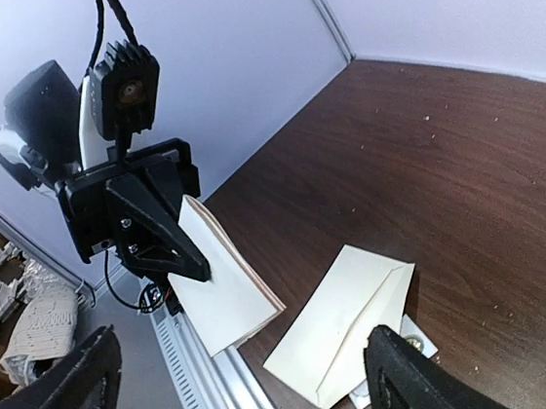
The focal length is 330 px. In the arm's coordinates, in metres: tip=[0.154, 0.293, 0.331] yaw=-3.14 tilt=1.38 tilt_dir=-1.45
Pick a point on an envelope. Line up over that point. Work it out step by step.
Envelope: pixel (361, 294)
Where the gripper would land: below the picture
Gap right in the picture ≈ -0.015 m
Gap up in the picture ≈ 0.189 m
Picture right, in the arm's axes = (cos(yaw), sin(yaw)) = (cos(-3.14), sin(-3.14)) = (-1.000, -0.002)
Picture up, in the arm's axes = (-sin(yaw), cos(yaw)) = (0.002, -1.000)
Move = gap right × picture right + gap up × picture up = -0.015 × (-1.000, -0.002) + 0.189 × (0.002, -1.000) = (0.015, -0.189) m
Target = tip + move = (0.154, 0.293) + (0.015, -0.189) = (0.169, 0.104) m
Length of the move = √(0.015² + (-0.189)²) = 0.190 m
Already lined up (within 0.02 m)? 0.190 ≥ 0.02, so no
